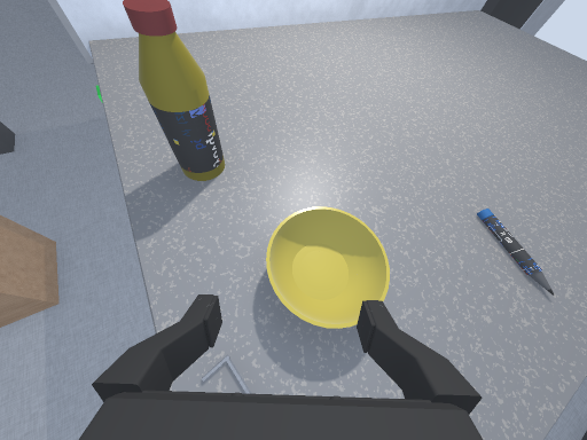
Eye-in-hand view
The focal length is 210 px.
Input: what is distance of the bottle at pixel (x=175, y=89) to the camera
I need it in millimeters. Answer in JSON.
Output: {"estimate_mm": 174}
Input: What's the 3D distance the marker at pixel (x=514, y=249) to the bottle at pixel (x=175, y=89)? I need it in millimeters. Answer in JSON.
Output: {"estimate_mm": 399}
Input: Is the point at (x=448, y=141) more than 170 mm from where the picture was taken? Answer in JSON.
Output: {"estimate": true}
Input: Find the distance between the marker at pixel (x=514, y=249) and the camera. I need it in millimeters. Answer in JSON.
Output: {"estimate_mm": 255}
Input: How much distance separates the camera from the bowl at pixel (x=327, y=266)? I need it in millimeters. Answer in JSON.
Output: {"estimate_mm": 225}
